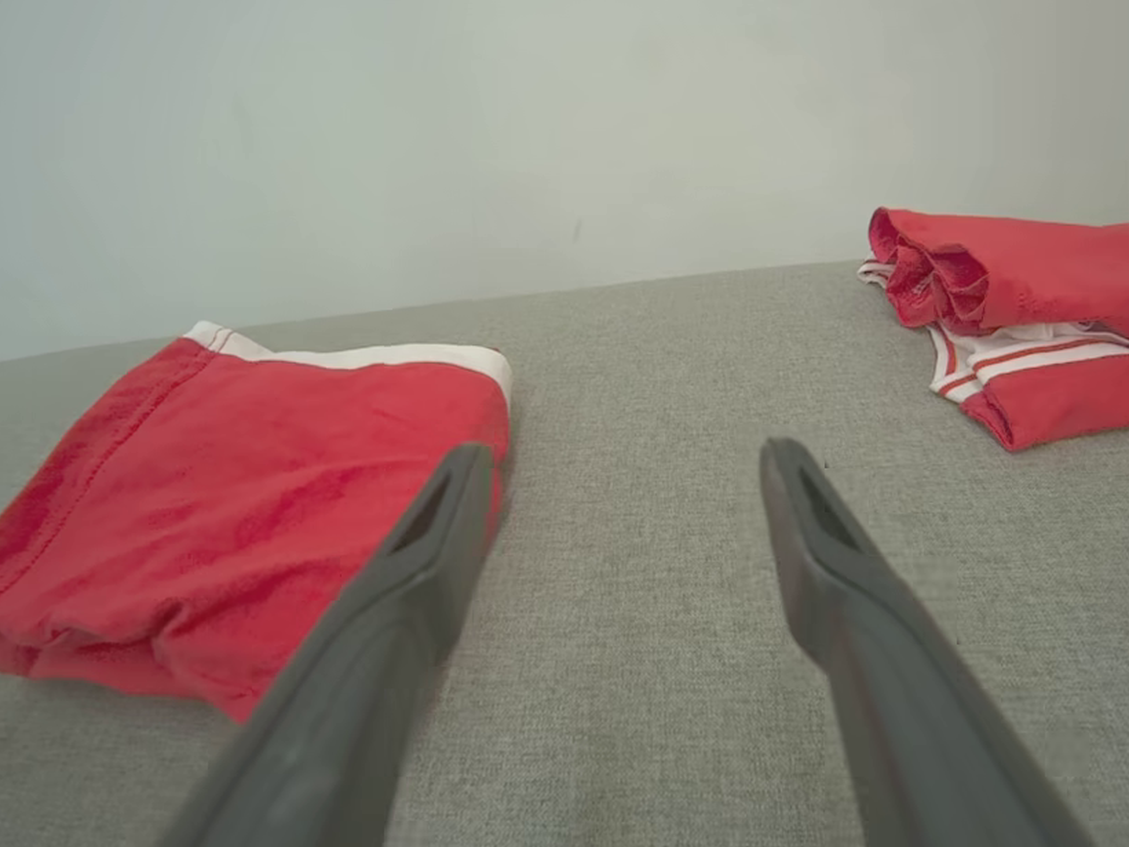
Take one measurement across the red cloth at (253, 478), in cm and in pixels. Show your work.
Physical size ≈ 16.0 cm
Edge pixels: (53, 675), (387, 347)
Size in the image = √((387 − 53)² + (675 − 347)²) = 468 px
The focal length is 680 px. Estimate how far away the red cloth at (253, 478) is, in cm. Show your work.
Depth = focal length × physical size / size in the image = 680 × 16.0 / 468 = 23.2 cm
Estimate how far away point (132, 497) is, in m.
0.226
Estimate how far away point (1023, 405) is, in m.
0.252
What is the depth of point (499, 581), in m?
0.230
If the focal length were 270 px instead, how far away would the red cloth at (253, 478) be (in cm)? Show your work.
Depth = focal length × physical size / size in the image = 270 × 16.0 / 468 = 9.2 cm
